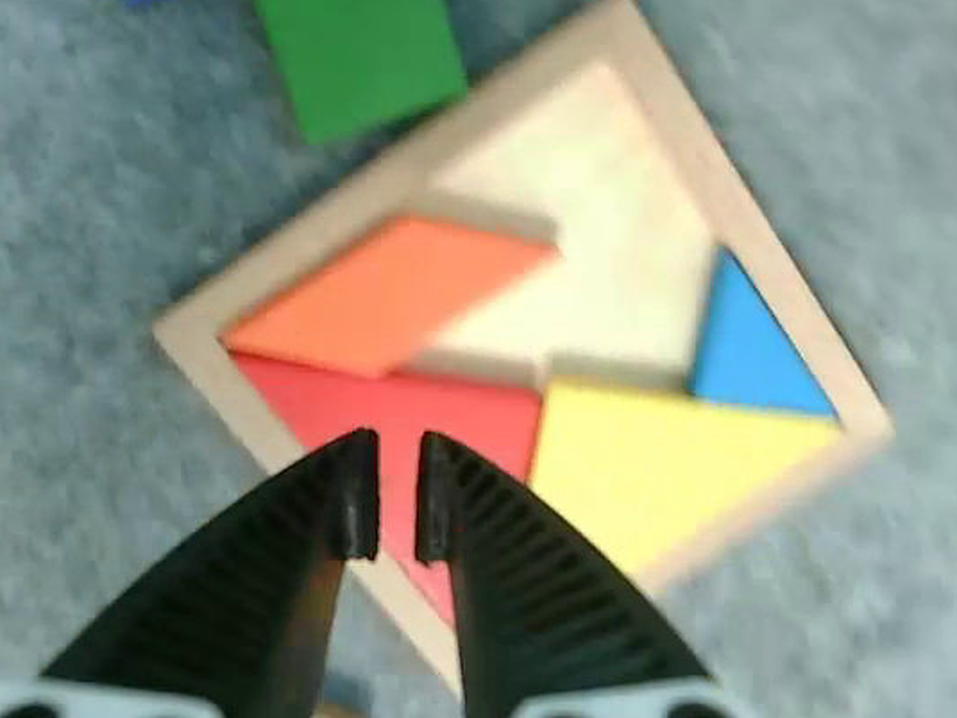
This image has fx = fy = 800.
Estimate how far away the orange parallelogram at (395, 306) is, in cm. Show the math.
Actual size ~ 2.7 cm
Endpoints: (354, 244), (423, 347)
Size in the image = sqrt((423 - 354)**2 + (347 - 244)**2) = 124 px
Distance = focal length * actual size / size in the image = 800 * 2.7 / 124 = 17.4 cm
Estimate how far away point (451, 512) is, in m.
0.11
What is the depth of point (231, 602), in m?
0.09
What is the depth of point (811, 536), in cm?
20.1
